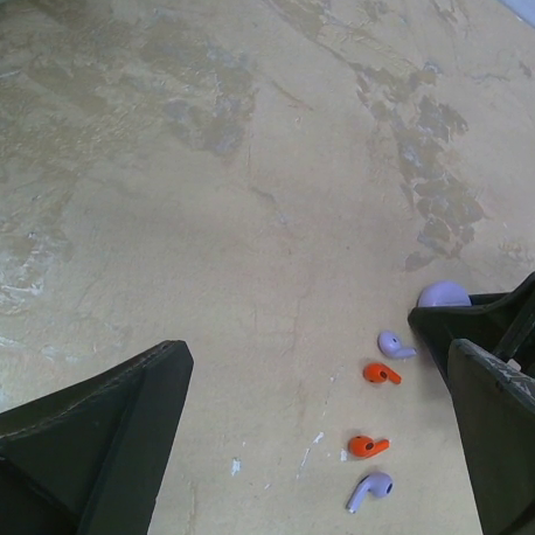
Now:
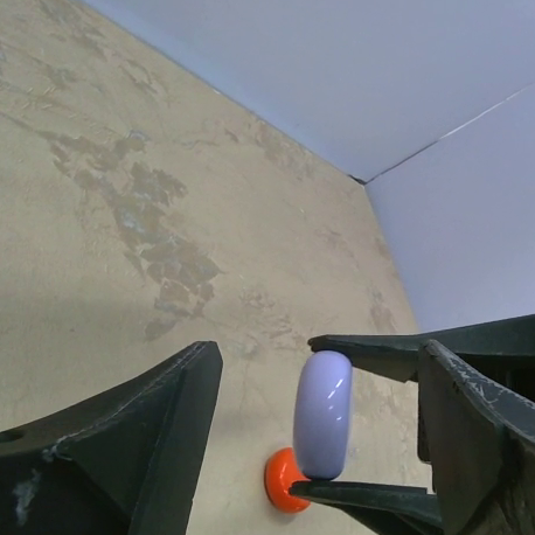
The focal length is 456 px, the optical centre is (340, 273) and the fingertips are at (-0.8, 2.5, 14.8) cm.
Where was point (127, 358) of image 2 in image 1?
[387, 282]
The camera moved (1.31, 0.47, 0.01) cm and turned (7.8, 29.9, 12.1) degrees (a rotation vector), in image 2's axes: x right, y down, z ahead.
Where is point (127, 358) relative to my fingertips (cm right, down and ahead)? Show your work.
Match in image 1: (387, 282)
Lens distortion: small, but the point shifts too little to triangulate reliably
Depth ≈ 30.4 cm
Right of the camera = (x − centre x) × depth / focal length = (127 − 340) × 30.4 / 456 = -14.2 cm
Down from the camera = (y − centre y) × depth / focal length = (358 − 273) × 30.4 / 456 = 5.7 cm
Offset = (right, down, depth) − fingertips = (-14.2, 5.7, 30.4) − (-0.8, 2.5, 14.8) = (-13.4, 3.2, 15.6) cm
Between the fingers? no
